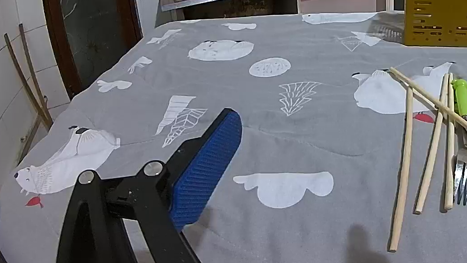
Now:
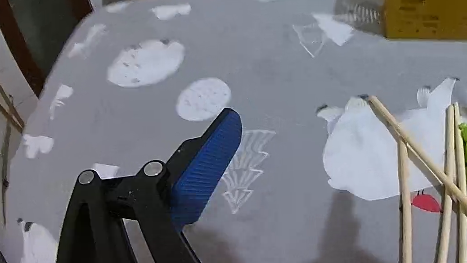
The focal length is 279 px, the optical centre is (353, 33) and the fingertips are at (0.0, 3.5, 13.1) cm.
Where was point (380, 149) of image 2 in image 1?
[394, 93]
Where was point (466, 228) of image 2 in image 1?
[453, 130]
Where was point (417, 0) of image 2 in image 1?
[425, 14]
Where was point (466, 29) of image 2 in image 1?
[464, 37]
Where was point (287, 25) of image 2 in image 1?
[332, 36]
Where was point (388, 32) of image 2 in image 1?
[406, 40]
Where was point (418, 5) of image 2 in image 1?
[426, 18]
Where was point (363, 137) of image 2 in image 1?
[383, 87]
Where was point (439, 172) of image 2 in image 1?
[435, 101]
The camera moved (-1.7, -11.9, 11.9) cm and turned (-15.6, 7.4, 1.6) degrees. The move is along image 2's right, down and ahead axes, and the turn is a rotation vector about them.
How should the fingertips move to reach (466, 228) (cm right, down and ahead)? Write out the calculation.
Same point in image 1: (453, 130)
Lens distortion: too large to triangulate
Depth by eye ≈ 15.0 cm
Right of the camera ≈ 8.0 cm
Down from the camera ≈ 13.9 cm
Offset = (right, down, depth) − fingertips = (8.0, 13.9, 15.0) − (0.0, 3.5, 13.1) = (8.0, 10.4, 1.9) cm
Would the fingertips close on that exact spot? no
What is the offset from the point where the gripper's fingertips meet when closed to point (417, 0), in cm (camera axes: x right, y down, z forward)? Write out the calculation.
Same point in image 1: (425, 14)
Lens distortion: small
With the camera's turn undone = (425, 14) rotated by (15.6, -7.4, -1.6) degrees = (389, -66)
Parallax in y = -66 − 0 = -66 px
Pixels from centre = -66 − 33 = -99 px
Depth = (focal length × move down − pixels from centre × move ahead) ÷ parallax = (279 × (-11.9) − (-99) × 11.9) ÷ (-66) = (-3320.1 − (-1178.1)) ÷ (-66) = -2142 ÷ (-66) = 32.5 cm
Right of the camera ≈ 7.6 cm
Down from the camera ≈ -3.9 cm
Offset = (right, down, depth) − fingertips = (7.6, -3.9, 32.5) − (0.0, 3.5, 13.1) = (7.6, -7.4, 19.4) cm
Would the fingertips close on that exact spot? no
